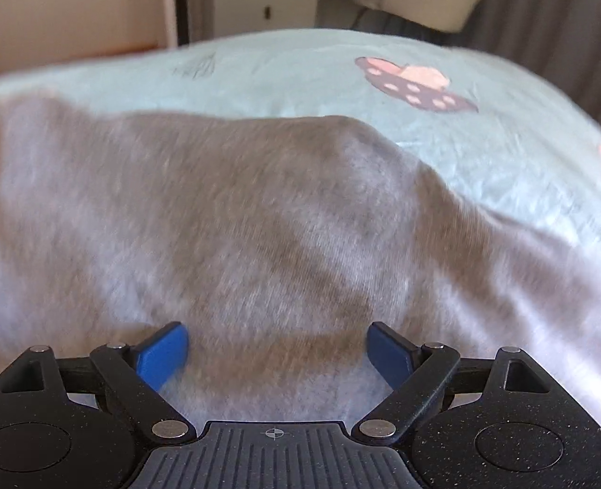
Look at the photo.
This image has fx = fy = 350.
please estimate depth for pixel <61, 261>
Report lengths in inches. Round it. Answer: Approximately 6 in.
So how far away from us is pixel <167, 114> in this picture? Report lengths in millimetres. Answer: Approximately 209 mm.
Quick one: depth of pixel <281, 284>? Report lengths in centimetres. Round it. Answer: Approximately 17 cm.
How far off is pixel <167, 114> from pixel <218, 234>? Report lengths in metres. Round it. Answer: Approximately 0.10 m.
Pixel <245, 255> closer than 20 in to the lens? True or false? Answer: True.
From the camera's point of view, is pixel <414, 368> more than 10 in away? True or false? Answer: False.
